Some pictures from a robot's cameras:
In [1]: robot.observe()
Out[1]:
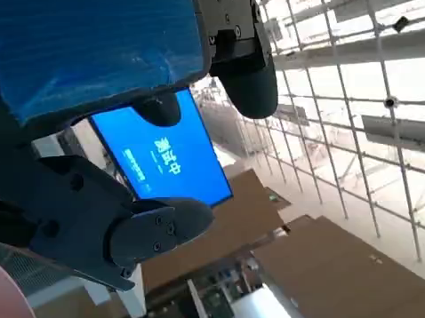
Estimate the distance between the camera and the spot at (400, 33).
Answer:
Approx. 2.88 metres
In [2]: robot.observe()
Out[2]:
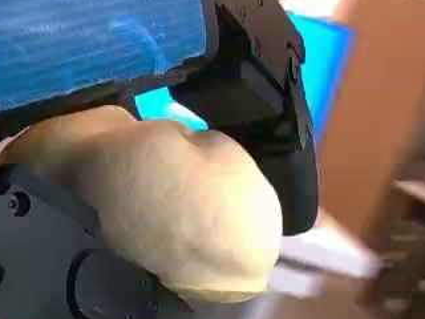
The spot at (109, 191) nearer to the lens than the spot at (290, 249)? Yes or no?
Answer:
Yes
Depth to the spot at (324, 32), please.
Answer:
Approx. 1.39 metres
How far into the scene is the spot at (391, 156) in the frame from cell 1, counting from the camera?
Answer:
Approx. 3.60 metres
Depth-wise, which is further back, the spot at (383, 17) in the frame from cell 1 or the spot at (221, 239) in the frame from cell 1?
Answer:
The spot at (221, 239) in the frame from cell 1
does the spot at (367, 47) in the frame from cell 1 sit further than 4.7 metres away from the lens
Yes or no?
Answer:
No
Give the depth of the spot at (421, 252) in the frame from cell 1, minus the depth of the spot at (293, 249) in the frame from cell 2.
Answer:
2.03 metres
